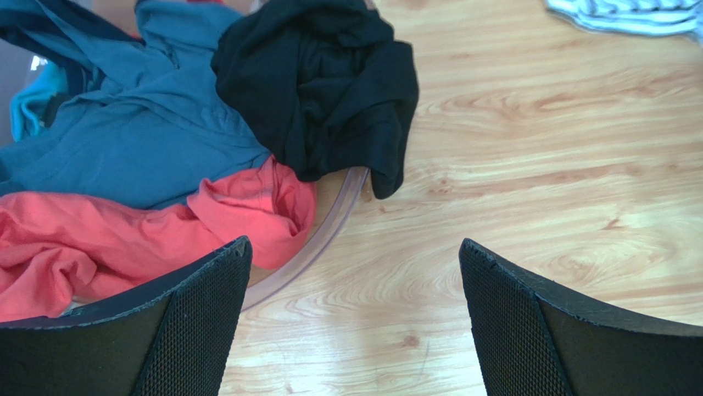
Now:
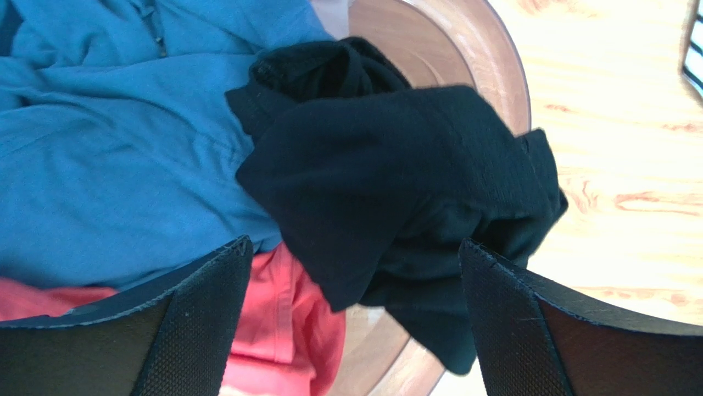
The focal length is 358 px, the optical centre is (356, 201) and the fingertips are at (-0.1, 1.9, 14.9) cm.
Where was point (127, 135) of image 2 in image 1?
[160, 110]
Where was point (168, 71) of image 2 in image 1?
[181, 74]
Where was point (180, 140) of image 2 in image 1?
[192, 111]
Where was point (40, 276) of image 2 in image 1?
[115, 200]
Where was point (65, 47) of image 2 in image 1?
[127, 82]
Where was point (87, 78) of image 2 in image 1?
[138, 88]
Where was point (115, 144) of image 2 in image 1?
[155, 122]
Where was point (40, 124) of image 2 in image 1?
[114, 116]
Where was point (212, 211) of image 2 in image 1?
[217, 149]
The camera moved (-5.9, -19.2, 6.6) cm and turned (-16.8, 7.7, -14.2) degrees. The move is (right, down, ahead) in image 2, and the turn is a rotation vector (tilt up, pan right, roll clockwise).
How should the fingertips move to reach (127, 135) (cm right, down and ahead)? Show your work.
Match in image 1: (160, 110)
Lens distortion: small
Corrected for the turn = (160, 110) rotated by (16.8, -7.7, 14.2) degrees = (104, -98)
Shift in y = -98 - 135 = -233 px
Pixels from centre = -98 - 201 = -299 px
Depth = (focal length · move down - pixels from centre · move ahead) / shift = (358 · (-19.2) - (-299) · 6.6) / (-233) = (-6873.6 - (-1973.4)) / (-233) = -4900.2 / (-233) = 21.0 cm
Right of the camera ≈ -13.6 cm
Down from the camera ≈ -3.9 cm
From the fingertips = (right, down, depth) - fingertips = (-13.6, -3.9, 21.0) - (-0.1, 1.9, 14.9) = (-13.5, -5.8, 6.1) cm
Between the fingers? no
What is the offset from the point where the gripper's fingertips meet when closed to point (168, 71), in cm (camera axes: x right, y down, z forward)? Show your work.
Match in image 1: (181, 74)
Lens distortion: small
Corrected for the turn = (181, 74) rotated by (16.8, -7.7, 14.2) degrees = (137, -142)
Shift in y = -142 - 71 = -213 px
Pixels from centre = -142 - 201 = -343 px
Depth = (focal length · move down - pixels from centre · move ahead) / shift = (358 · (-19.2) - (-343) · 6.6) / (-213) = (-6873.6 - (-2263.8)) / (-213) = -4609.8 / (-213) = 21.6 cm
Right of the camera ≈ -11.5 cm
Down from the camera ≈ -8.0 cm
From the fingertips = (right, down, depth) - fingertips = (-11.5, -8.0, 21.6) - (-0.1, 1.9, 14.9) = (-11.4, -9.9, 6.7) cm
Between the fingers? no
